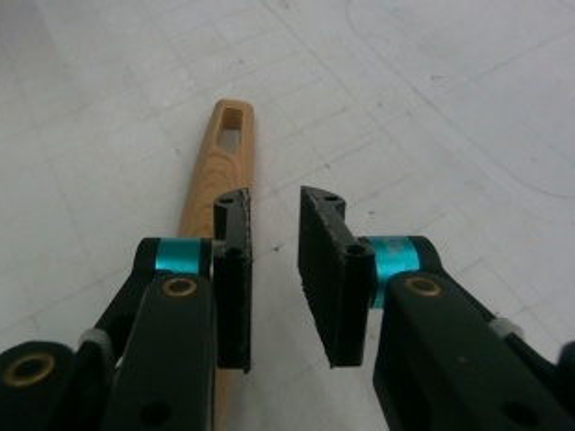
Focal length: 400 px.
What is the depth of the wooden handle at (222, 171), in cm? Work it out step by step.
Physical size: about 2.1 cm
Edge pixels: (195, 163), (250, 179)
Size in the image = sqrt((250 - 195)^2 + (179 - 163)^2) = 57 px
Distance = focal length * physical size / size in the image = 400 * 2.1 / 57 = 14.7 cm
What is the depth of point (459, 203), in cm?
14.7
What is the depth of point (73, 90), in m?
0.182
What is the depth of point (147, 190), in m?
0.156
